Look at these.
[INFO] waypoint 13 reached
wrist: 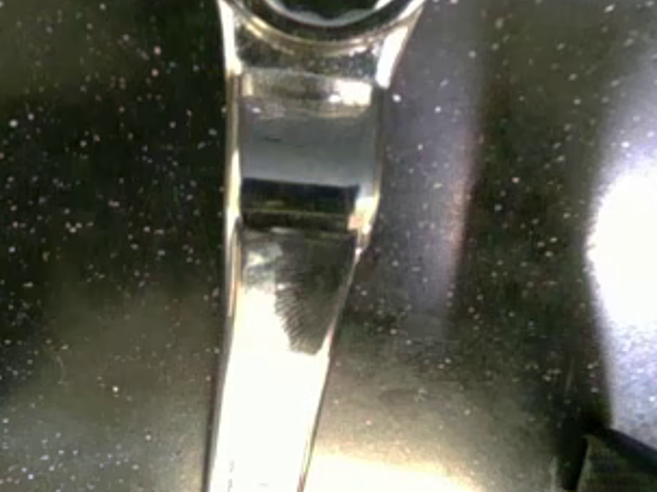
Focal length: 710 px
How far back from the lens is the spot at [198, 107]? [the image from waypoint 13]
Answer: 0.078 meters.
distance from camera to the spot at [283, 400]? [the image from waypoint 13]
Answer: 0.091 meters.
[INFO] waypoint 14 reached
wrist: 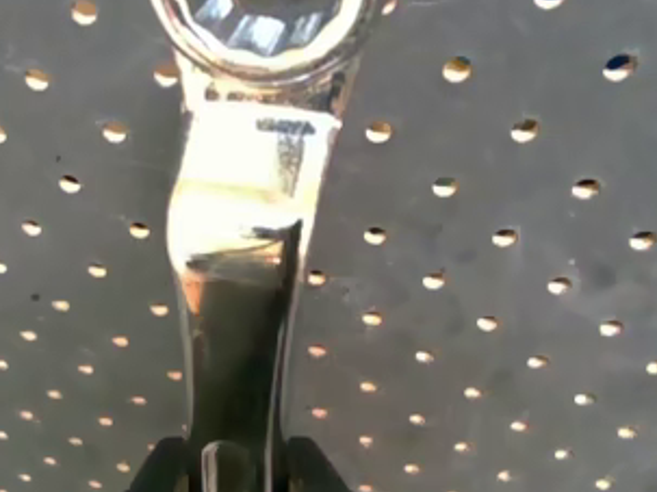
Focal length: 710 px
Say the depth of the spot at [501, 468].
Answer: 0.210 meters.
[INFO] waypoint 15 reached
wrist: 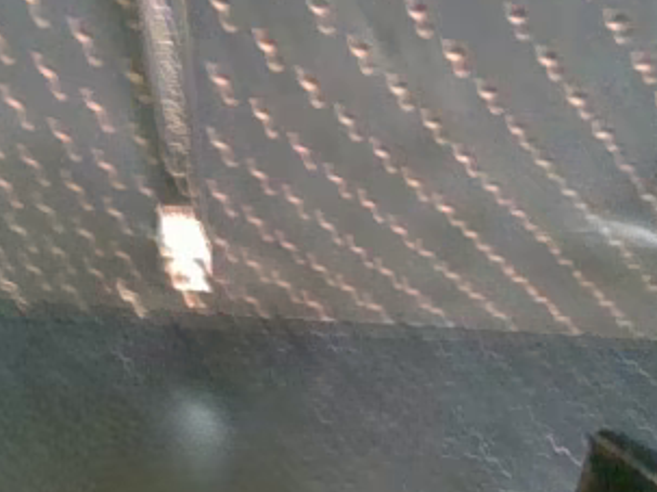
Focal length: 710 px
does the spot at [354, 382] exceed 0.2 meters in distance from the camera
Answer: Yes.
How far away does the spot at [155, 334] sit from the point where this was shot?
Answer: 0.299 meters.
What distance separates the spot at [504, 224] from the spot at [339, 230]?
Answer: 0.057 meters.
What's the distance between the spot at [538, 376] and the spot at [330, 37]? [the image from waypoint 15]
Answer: 0.182 meters.
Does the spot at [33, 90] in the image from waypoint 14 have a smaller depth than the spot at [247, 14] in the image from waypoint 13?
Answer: No.
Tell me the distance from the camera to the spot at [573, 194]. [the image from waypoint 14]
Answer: 0.142 meters.
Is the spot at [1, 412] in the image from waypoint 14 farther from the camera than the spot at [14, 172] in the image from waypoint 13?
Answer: Yes.
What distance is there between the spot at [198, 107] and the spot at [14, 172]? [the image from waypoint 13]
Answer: 0.024 meters.
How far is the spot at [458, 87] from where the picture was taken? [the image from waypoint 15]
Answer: 0.209 meters.
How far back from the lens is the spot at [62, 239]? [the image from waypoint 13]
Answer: 0.084 meters.
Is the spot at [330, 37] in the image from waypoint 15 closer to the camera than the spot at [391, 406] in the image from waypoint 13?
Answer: No.
